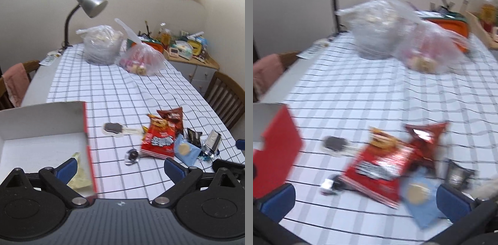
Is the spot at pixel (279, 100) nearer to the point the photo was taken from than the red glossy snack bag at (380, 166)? Nope.
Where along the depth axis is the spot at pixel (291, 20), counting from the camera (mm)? About 1082 millimeters.
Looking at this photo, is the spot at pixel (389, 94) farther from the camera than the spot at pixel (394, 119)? Yep.
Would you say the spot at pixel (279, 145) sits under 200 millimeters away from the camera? Nope.
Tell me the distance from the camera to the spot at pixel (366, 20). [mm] About 722 millimeters.
